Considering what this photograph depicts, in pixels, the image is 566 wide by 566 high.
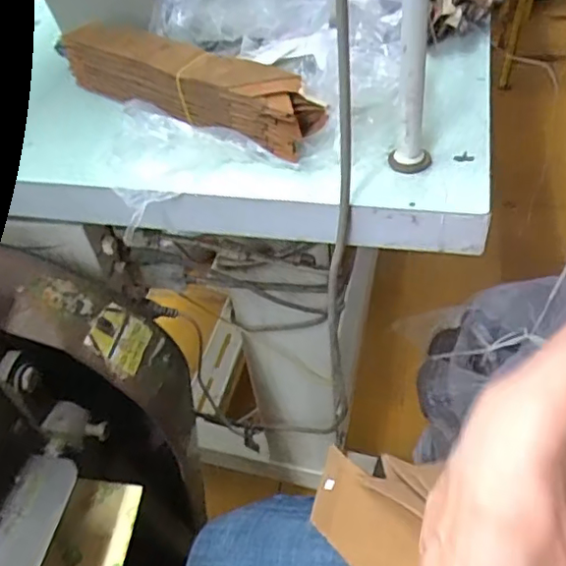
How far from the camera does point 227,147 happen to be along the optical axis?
17.21 inches

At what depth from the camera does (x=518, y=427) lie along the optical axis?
0.280m

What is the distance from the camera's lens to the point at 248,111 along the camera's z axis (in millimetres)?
431

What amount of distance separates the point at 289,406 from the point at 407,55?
547 millimetres

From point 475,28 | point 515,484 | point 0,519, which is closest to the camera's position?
point 515,484

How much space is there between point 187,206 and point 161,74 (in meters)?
0.110

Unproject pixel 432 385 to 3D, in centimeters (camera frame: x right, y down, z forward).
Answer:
(23.0, 15.8, 93.0)

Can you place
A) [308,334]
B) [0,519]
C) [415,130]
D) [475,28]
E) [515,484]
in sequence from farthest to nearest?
[308,334] > [475,28] > [0,519] > [415,130] > [515,484]

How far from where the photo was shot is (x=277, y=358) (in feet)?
2.441

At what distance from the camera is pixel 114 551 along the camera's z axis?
1.670 ft

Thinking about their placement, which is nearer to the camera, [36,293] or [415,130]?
[415,130]

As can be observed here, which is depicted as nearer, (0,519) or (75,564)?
(0,519)

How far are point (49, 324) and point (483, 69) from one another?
0.411m

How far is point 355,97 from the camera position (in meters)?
0.430

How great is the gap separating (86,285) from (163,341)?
8.4cm

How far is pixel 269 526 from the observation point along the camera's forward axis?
17.29 inches

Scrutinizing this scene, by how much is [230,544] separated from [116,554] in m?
0.130

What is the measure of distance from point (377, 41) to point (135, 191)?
228mm

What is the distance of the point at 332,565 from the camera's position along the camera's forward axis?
1.328ft

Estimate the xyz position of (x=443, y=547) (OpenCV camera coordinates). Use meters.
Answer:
(0.078, 0.128, 0.293)

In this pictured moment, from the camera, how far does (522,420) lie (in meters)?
0.280

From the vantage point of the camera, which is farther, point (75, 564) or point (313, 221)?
point (75, 564)

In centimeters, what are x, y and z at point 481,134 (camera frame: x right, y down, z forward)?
(14.5, -10.8, 44.0)
